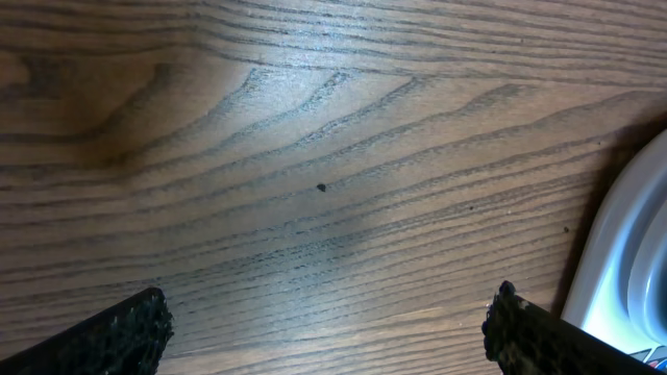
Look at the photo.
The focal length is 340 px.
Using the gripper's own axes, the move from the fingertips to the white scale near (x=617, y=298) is 16.9 cm to the right, 7.5 cm down and 8.1 cm forward.
